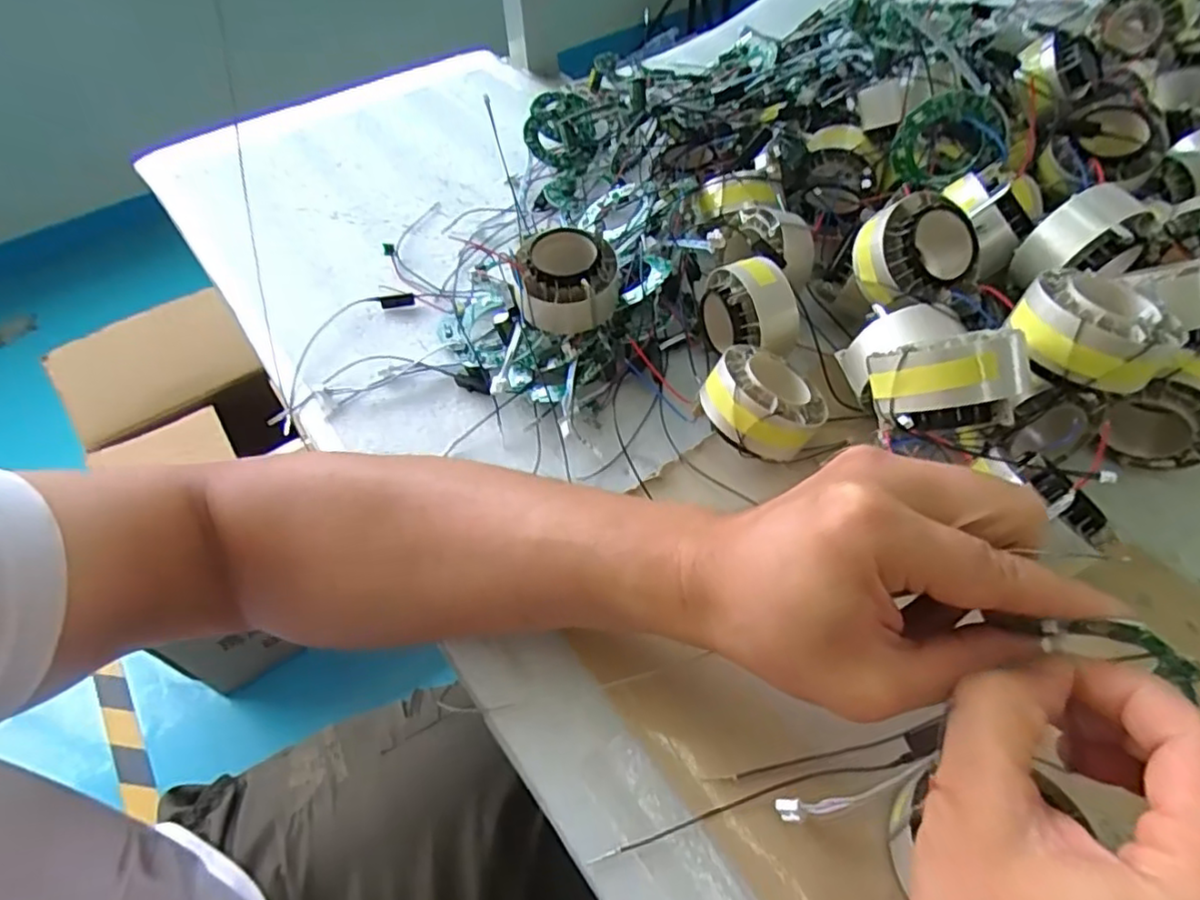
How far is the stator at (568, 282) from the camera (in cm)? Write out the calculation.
Endpoints: (568, 227), (568, 336)
Physical span ≈ 6.9 cm
Apparent span = 336 − 227 = 109 px
Focal length ≈ 650 px
Distance = focal length × physical span ÷ apparent span = 650 × 6.9 ÷ 109 = 41.1 cm
